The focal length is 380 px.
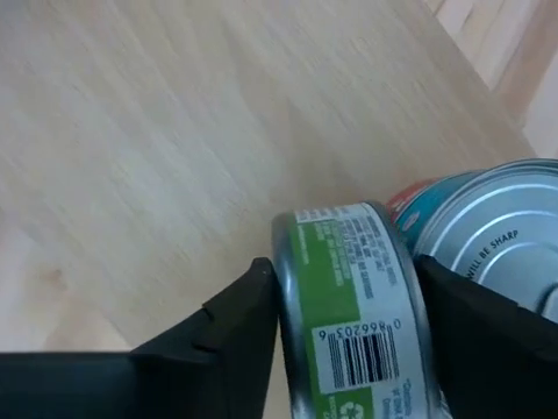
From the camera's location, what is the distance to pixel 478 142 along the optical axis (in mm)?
167

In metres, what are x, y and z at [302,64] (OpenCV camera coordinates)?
(0.011, -0.063, 0.164)

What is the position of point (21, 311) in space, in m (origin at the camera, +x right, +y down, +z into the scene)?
(-0.197, 0.078, 0.303)

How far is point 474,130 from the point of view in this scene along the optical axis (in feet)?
0.55

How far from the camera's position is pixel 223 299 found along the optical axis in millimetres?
79

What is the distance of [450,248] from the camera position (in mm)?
105

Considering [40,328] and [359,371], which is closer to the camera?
[359,371]

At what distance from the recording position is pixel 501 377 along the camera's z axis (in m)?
0.06

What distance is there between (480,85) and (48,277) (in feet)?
1.06

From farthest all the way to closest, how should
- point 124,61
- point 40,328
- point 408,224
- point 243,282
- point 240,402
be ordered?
point 40,328 > point 124,61 > point 408,224 > point 243,282 > point 240,402

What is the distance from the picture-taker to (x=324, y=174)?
0.17m

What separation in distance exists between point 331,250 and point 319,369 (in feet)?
0.09

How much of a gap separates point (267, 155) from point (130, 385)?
0.13m

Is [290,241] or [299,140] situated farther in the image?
[299,140]

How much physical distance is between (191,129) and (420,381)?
0.13 metres

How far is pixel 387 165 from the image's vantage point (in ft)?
0.55

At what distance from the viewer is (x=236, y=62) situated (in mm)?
163

